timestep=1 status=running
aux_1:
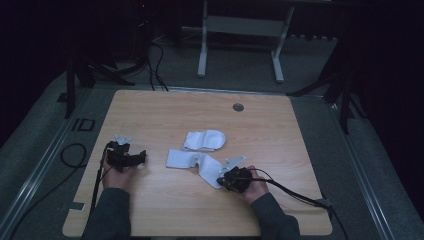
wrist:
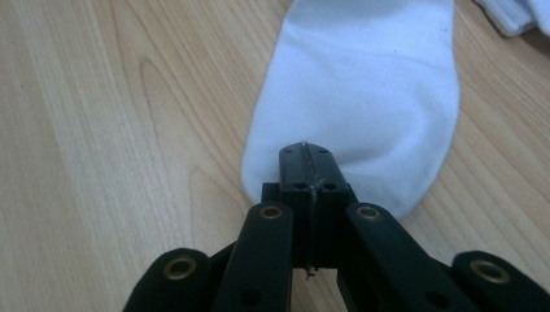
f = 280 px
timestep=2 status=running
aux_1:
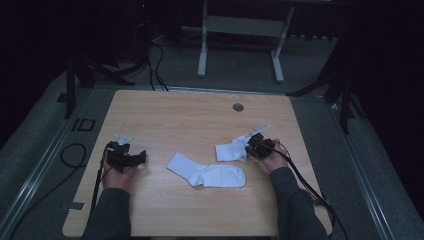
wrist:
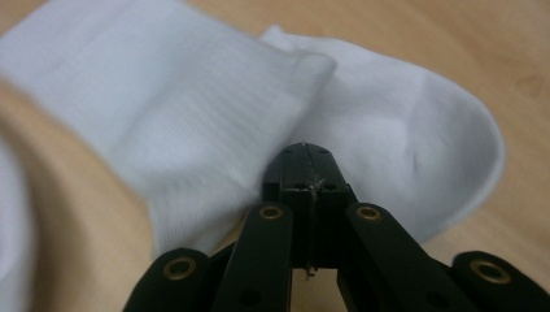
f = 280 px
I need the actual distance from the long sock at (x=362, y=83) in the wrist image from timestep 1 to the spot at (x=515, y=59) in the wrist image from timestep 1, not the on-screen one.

Around 0.080 meters

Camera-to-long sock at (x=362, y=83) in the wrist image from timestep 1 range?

Around 0.125 meters

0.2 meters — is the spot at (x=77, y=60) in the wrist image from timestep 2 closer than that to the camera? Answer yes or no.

Yes

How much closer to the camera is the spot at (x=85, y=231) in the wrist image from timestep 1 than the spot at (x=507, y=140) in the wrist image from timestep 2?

0.022 meters

